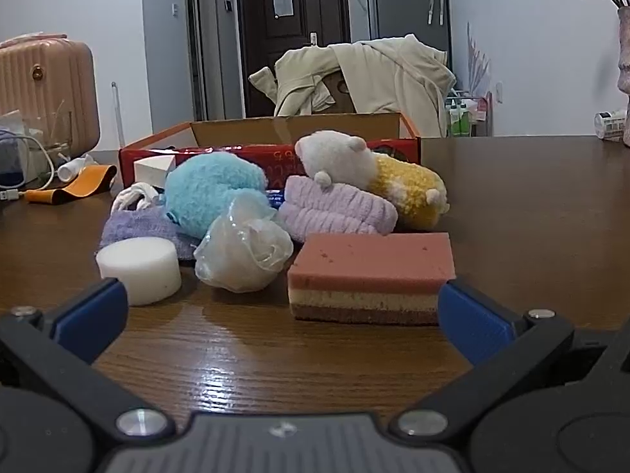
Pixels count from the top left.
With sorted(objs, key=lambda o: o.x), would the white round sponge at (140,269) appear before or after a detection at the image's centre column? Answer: Before.
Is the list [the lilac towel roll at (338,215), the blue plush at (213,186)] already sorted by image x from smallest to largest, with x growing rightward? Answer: No.
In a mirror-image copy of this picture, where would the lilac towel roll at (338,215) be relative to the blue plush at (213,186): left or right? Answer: Left.
